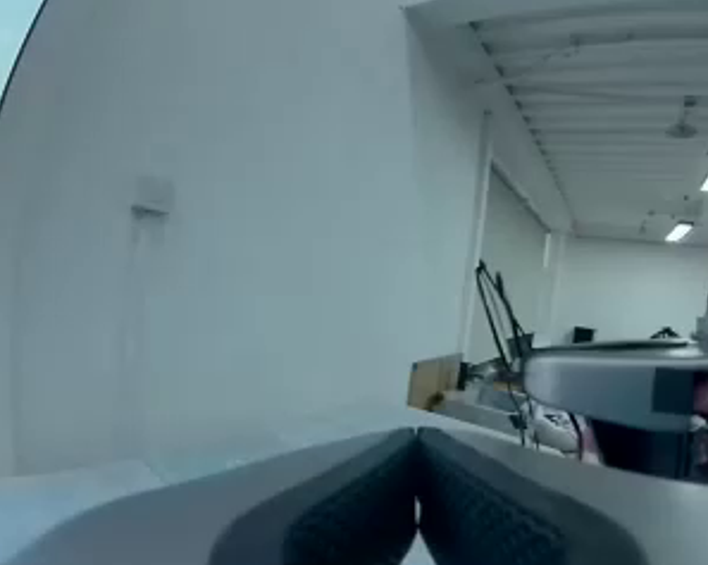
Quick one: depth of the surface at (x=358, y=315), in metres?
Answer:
The camera is 1.471 m from the surface at (x=358, y=315).
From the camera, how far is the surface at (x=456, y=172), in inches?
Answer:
About 79.9 in from the camera.
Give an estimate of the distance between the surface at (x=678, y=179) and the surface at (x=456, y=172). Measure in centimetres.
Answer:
293.7 cm or so.
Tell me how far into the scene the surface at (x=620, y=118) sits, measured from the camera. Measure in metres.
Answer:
Roughly 2.204 m from the viewpoint.
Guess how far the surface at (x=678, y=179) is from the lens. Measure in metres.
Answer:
It's 2.792 m away.
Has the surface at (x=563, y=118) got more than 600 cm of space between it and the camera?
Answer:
No.
